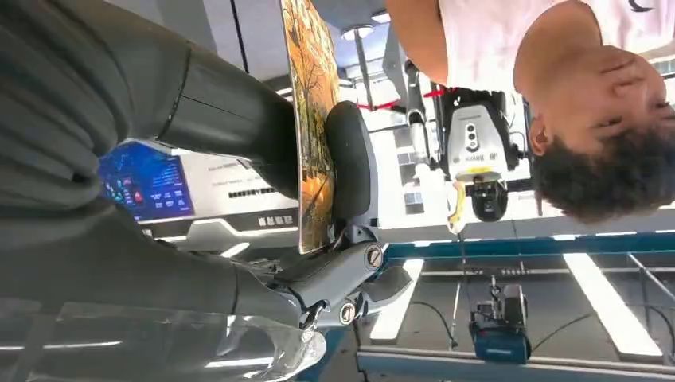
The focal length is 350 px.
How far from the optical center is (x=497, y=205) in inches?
70.40

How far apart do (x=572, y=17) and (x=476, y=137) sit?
1142mm

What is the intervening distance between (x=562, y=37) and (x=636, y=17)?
13.8 centimetres

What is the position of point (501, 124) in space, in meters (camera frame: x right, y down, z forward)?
(0.787, -0.331, 1.648)

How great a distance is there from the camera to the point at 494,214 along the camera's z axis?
181.4cm

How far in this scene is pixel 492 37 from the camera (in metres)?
0.630

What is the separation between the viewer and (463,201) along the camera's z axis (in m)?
1.796

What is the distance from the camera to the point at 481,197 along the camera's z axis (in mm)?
1833

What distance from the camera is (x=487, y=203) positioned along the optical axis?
181.8 centimetres

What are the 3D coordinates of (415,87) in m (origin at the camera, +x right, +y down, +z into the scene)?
(0.412, -0.563, 1.820)

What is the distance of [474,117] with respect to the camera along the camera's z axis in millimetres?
1659

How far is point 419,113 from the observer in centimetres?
183.1

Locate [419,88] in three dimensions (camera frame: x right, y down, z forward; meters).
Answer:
(0.428, -0.553, 1.818)

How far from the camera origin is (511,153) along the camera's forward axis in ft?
5.456
